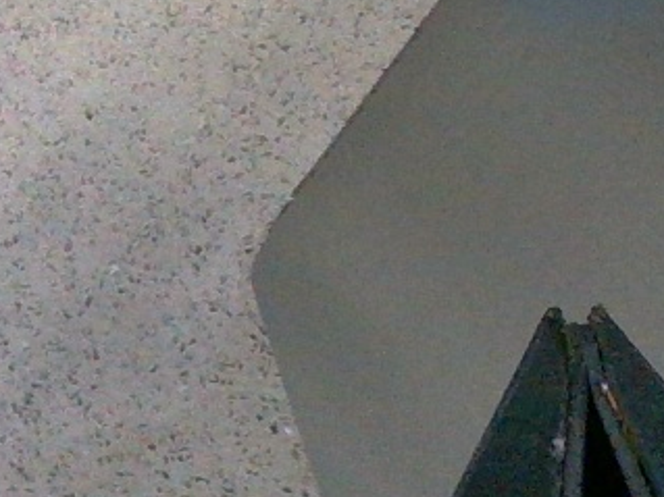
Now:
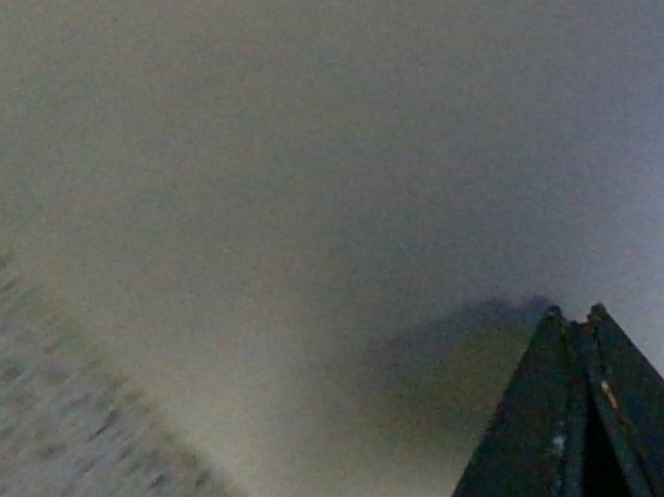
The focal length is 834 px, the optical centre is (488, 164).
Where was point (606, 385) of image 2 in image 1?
on the gripper
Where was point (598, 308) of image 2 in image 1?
on the gripper
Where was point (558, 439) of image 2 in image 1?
on the gripper
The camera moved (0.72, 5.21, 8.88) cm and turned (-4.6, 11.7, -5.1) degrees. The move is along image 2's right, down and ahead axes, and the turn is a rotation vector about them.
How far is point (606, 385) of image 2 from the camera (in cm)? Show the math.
Same point in image 1: it moves with the camera, so can't triangulate
Depth by eye: about 8.3 cm
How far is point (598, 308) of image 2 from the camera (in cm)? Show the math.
Same point in image 1: it moves with the camera, so can't triangulate
Depth by eye: about 9.2 cm
